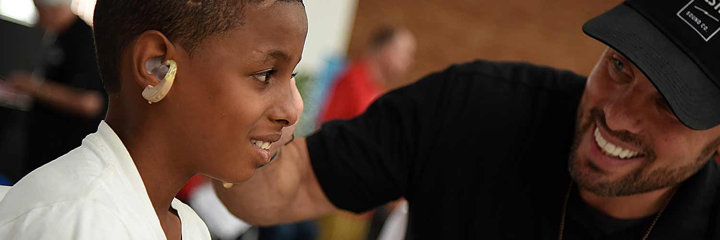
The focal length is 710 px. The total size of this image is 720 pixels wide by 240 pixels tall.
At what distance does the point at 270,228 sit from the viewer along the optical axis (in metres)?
3.24

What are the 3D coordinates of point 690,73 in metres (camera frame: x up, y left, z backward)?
(0.09, -0.61, -1.32)

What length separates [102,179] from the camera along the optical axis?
839 millimetres

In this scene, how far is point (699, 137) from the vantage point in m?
1.41

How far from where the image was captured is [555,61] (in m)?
6.21

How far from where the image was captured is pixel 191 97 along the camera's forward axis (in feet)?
2.90

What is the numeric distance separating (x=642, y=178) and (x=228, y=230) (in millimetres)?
1880

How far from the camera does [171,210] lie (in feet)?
3.47

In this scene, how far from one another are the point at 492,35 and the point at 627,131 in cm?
504

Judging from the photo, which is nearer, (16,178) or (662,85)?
(662,85)

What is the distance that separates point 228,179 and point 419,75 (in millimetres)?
5554

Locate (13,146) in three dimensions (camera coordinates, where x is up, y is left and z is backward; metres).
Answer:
(-0.11, 1.49, -3.08)

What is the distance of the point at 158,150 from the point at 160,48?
14 centimetres

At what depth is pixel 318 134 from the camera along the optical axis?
65.2 inches

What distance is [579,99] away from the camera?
5.42ft

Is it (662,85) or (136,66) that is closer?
(136,66)

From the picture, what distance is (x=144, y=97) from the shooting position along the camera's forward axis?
0.87 m

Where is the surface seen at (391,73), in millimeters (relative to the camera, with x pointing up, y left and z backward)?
(312, -210, -4762)

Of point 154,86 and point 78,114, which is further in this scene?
point 78,114

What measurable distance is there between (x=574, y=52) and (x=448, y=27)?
111cm

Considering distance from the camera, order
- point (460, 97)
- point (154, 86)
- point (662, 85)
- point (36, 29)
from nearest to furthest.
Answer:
1. point (154, 86)
2. point (662, 85)
3. point (460, 97)
4. point (36, 29)

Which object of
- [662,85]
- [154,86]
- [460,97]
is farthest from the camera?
[460,97]

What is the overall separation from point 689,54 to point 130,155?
1017 mm
